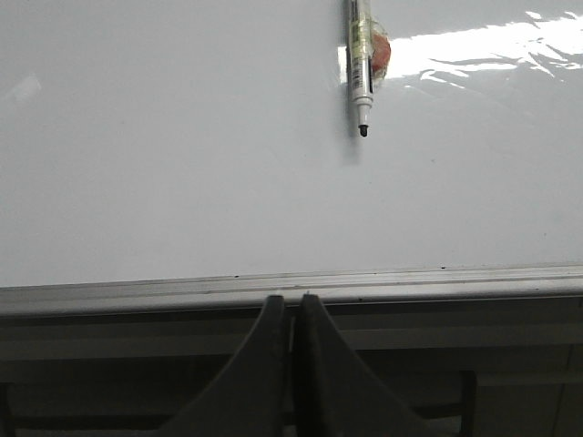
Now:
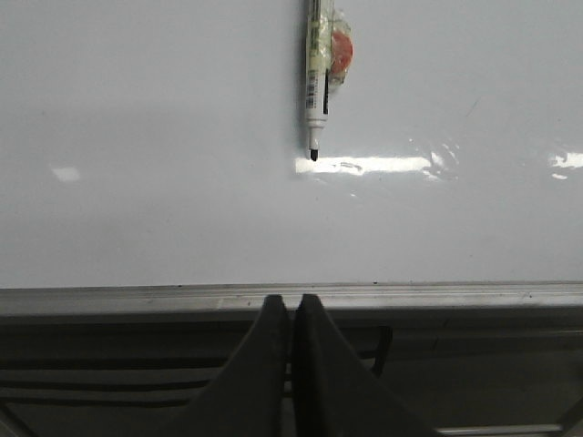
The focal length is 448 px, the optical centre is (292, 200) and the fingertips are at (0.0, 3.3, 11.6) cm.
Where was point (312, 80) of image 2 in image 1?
[356, 66]
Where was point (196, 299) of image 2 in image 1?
[253, 290]
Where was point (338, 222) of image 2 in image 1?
[395, 204]
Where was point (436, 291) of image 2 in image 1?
[515, 274]
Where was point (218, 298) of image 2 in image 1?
[275, 287]
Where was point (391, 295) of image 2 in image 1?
[463, 280]
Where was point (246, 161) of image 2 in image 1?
[299, 151]
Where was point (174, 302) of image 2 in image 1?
[231, 293]
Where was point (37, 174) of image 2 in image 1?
[113, 176]
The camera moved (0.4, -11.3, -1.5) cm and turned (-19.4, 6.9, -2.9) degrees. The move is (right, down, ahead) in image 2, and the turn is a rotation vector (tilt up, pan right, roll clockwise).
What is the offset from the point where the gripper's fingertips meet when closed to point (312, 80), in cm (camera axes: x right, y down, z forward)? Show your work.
In image 1: (356, 66)
Lens distortion: small
Without the rotation = (356, 66) rotated by (19.4, -6.9, 2.9) degrees = (320, -120)
Disparity in y = -120 - 80 = -200 px
Pixels from centre = -120 - 200 = -320 px
Depth = (focal length * move down - pixels from centre * move ahead) / disparity = (448 * (-11.3) - (-320) * (-1.5)) / (-200) = (-5062.4 - 480) / (-200) = -5542.4 / (-200) = 27.7 cm
Right of the camera = (x - centre x) * depth / focal length = (312 - 292) * 27.7 / 448 = 1.2 cm
Down from the camera = (y - centre y) * depth / focal length = (80 - 200) * 27.7 / 448 = -7.4 cm
From the fingertips = (right, down, depth) - fingertips = (1.2, -7.4, 27.7) - (0.0, 3.3, 11.6) = (1.2, -10.7, 16.1) cm
Would closing now pinch that exact spot? no
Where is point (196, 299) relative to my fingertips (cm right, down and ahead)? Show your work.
In image 1: (253, 290)
Lens distortion: small
Without the rotation = (253, 290) rotated by (19.4, -6.9, 2.9) degrees = (197, 133)
Disparity in y = 133 - 299 = -166 px
Pixels from centre = 133 - 200 = -67 px
Depth = (focal length * move down - pixels from centre * move ahead) / disparity = (448 * (-11.3) - (-67) * (-1.5)) / (-166) = (-5062.4 - 100.5) / (-166) = -5162.9 / (-166) = 31.1 cm
Right of the camera = (x - centre x) * depth / focal length = (196 - 292) * 31.1 / 448 = -6.7 cm
Down from the camera = (y - centre y) * depth / focal length = (299 - 200) * 31.1 / 448 = 6.9 cm
From the fingertips = (right, down, depth) - fingertips = (-6.7, 6.9, 31.1) - (0.0, 3.3, 11.6) = (-6.7, 3.6, 19.5) cm
Would closing now pinch that exact spot? no
